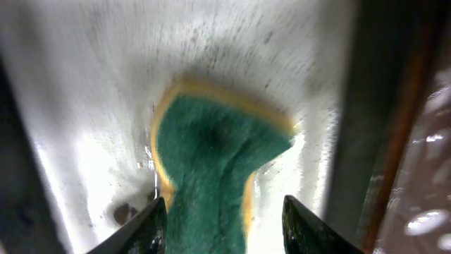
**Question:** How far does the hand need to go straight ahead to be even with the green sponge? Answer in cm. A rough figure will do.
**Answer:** 4 cm forward.

